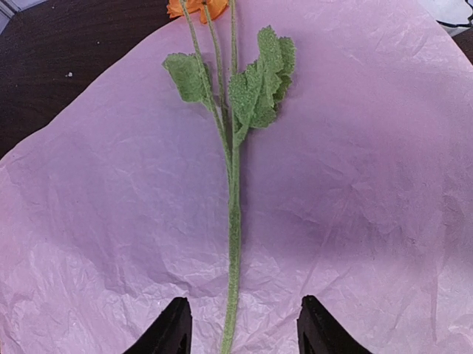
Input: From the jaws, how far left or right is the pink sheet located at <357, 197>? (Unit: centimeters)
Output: right 7.6 centimeters
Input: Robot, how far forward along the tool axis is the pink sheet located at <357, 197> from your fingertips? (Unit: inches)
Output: roughly 2.9 inches
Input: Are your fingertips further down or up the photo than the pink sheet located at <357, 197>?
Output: down
